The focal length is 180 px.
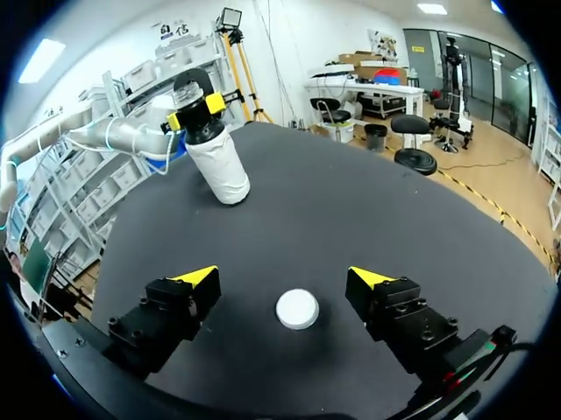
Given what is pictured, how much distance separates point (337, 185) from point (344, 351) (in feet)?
0.80

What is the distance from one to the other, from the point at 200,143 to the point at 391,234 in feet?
0.87

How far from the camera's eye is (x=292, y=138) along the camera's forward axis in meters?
0.51

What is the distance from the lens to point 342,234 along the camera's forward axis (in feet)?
0.73

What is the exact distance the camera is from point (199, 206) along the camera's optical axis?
1.151 ft

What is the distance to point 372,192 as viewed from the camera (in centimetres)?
26.4

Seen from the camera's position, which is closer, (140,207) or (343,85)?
(140,207)

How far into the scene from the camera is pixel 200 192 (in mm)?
393

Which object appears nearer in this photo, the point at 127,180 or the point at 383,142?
the point at 127,180

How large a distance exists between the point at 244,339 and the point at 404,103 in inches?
157.46

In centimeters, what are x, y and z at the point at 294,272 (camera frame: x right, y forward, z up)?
(1.2, 20.0, -7.5)

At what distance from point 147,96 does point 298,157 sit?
6.929 ft

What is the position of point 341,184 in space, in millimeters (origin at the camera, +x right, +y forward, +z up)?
(95, 299, 37)

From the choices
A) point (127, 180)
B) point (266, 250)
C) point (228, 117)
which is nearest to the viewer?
point (266, 250)

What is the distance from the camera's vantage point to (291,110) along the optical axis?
97.00 inches

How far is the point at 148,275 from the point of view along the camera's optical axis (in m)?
0.23

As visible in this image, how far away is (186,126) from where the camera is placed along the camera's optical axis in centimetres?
18.6

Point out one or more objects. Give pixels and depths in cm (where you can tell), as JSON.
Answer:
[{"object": "cap", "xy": [296, 309]}, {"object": "bottle", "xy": [216, 157], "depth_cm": 23.6}]
